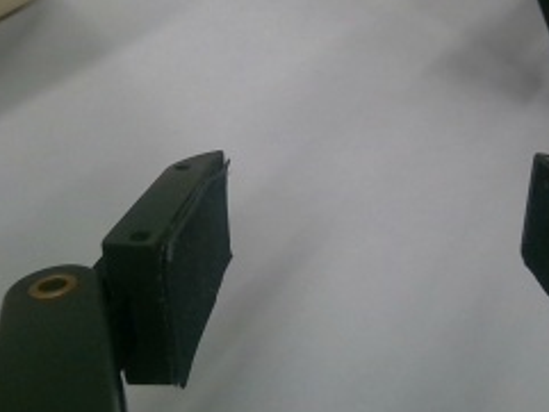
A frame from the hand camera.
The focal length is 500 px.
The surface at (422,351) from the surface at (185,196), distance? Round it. 0.11 m
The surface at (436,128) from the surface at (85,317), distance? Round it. 0.17 m
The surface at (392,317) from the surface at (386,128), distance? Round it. 0.08 m
